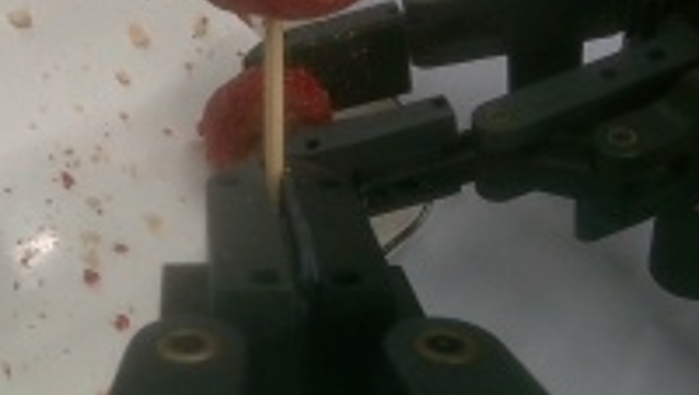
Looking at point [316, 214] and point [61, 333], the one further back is point [61, 333].
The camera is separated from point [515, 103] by 6.2 inches.
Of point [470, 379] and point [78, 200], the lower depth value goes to point [470, 379].
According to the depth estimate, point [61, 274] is 5.7 inches from the camera.
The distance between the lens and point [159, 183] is 6.7 inches.
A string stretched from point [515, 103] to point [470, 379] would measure 3.9 inches.
